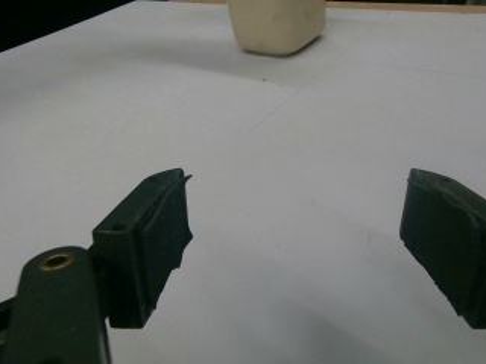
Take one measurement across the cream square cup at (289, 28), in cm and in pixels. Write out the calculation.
Physical size ≈ 9.5 cm
Endpoints: (233, 28), (324, 28)
Apparent size = 324 − 233 = 91 px
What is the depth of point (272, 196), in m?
0.19
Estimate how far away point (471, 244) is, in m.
0.07
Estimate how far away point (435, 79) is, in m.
0.26
